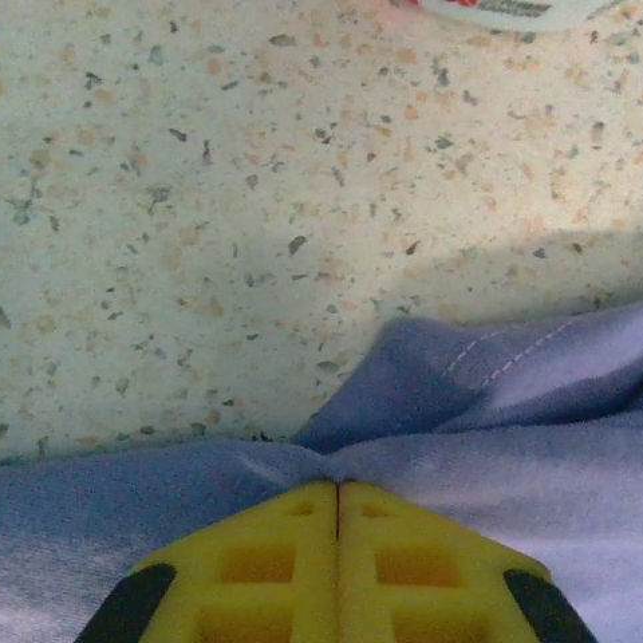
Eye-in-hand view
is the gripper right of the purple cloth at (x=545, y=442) No.
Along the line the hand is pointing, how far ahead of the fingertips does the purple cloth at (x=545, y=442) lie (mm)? Approximately 11 mm.
